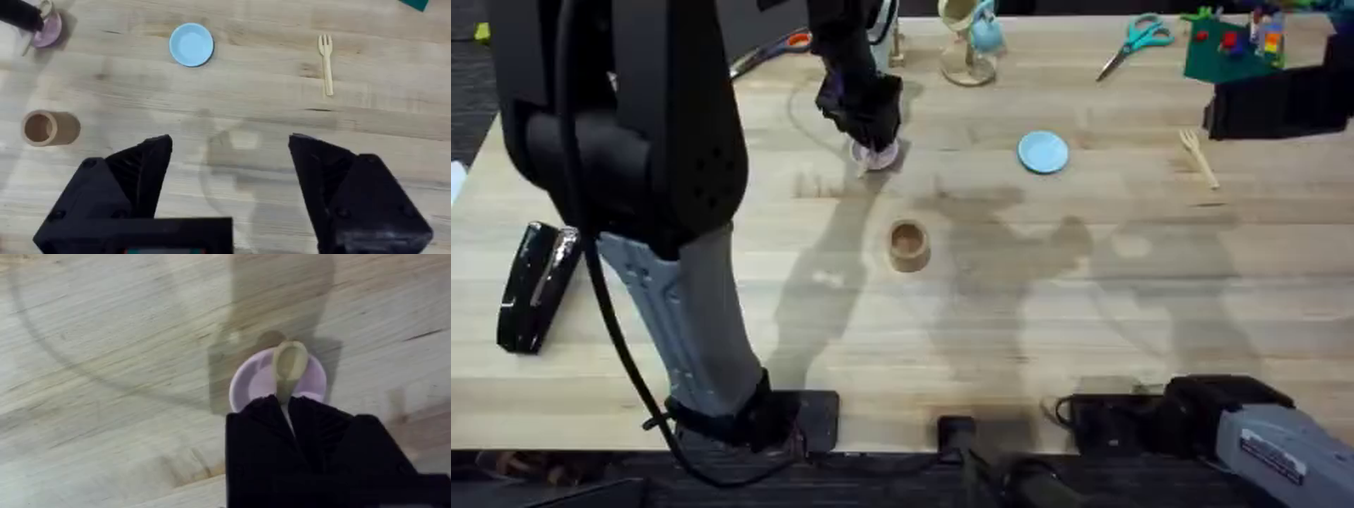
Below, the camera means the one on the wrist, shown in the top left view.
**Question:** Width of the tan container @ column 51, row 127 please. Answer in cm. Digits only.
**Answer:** 5.5

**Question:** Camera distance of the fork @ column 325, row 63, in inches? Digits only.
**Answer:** 18.8

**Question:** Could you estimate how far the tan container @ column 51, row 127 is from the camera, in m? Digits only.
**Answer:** 0.440

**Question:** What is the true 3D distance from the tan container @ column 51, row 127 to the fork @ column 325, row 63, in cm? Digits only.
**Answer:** 49.9

